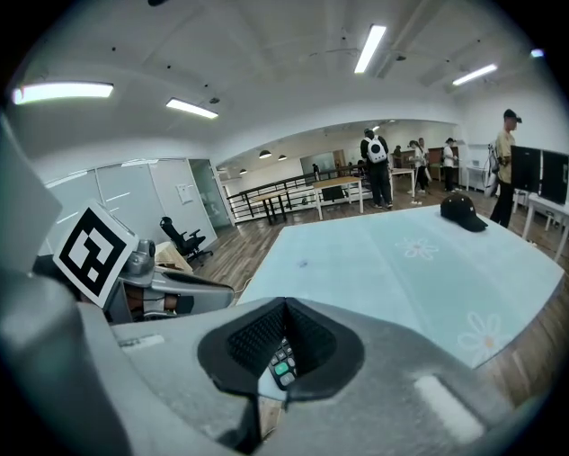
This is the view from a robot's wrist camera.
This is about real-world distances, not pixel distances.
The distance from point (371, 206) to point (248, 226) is 10.8 ft.
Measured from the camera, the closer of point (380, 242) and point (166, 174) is point (380, 242).
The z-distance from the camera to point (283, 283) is 1.3 ft.
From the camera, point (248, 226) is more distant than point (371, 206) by 3.5 ft.
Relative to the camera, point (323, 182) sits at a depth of 10.2 ft.
